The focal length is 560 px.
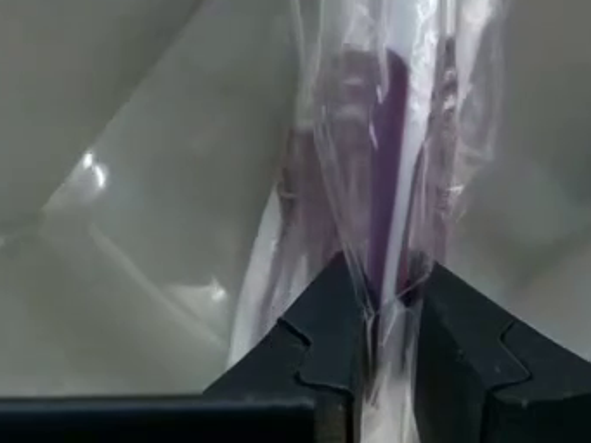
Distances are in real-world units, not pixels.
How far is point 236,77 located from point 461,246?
0.082m

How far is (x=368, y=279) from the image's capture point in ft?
0.299

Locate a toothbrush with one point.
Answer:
(373, 137)

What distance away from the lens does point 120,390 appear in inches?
6.90

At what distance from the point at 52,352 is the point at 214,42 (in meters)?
0.103

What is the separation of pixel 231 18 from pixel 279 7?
0.014 meters

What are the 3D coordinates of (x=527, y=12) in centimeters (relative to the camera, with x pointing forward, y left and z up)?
(15.2, -6.6, 6.0)

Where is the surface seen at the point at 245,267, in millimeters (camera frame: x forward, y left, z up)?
(169, 14, -13)

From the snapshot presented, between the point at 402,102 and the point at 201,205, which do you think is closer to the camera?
the point at 402,102

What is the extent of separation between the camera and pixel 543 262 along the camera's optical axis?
158 mm

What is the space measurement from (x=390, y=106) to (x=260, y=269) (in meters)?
0.076

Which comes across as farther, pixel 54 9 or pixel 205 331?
pixel 205 331

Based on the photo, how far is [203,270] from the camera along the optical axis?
170mm

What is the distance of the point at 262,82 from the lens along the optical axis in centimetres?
16.0

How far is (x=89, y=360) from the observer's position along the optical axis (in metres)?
0.175

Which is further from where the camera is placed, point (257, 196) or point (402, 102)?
point (257, 196)

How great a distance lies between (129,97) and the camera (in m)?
0.161

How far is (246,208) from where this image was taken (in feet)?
0.546
